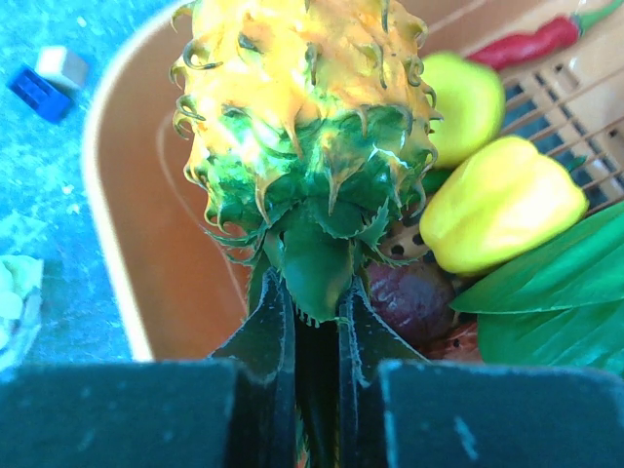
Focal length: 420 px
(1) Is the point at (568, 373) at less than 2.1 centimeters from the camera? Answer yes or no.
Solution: no
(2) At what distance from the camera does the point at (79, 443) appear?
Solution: 0.031 meters.
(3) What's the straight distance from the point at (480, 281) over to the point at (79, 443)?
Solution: Roughly 0.252 meters in a straight line.
